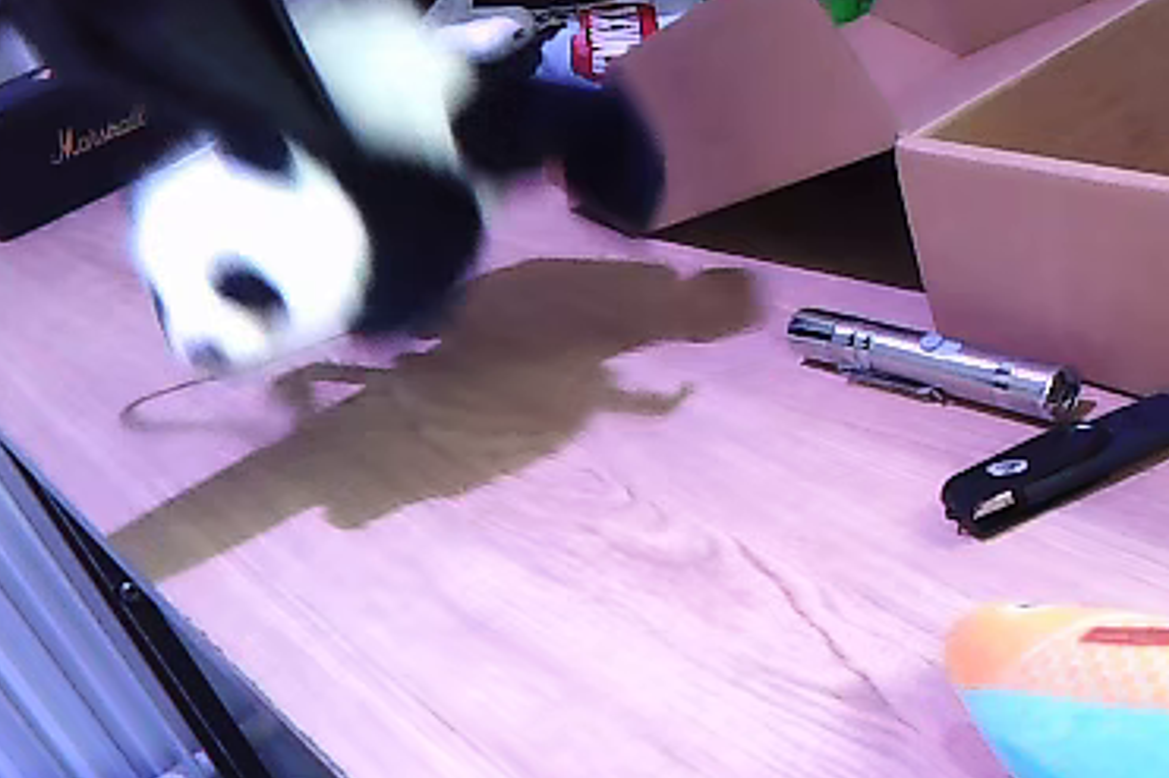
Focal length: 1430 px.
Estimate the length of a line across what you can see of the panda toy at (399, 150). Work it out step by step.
Actual span ≈ 14.5 cm
Edges: (143, 275), (548, 78)
Span in pixels = √((548 − 143)² + (275 − 78)²) = 450 px
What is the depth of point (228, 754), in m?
1.11
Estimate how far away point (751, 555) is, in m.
0.40
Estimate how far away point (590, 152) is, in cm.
48.6
